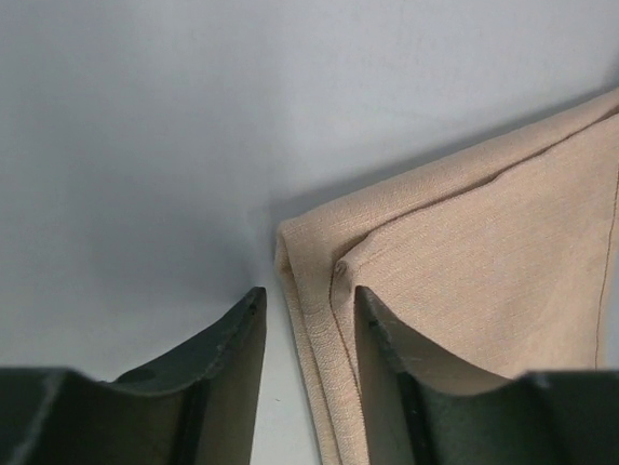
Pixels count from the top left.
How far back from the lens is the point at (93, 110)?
11 cm.
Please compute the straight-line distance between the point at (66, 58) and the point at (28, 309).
6 cm.
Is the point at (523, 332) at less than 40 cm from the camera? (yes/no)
Yes.
